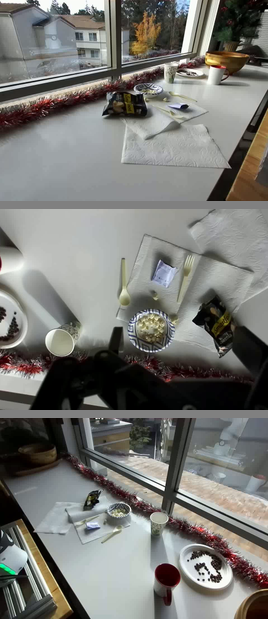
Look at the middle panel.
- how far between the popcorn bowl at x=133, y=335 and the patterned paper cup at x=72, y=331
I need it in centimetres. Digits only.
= 19.1
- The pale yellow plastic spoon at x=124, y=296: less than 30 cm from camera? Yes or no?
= No
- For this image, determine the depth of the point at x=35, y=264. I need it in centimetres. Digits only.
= 66.7
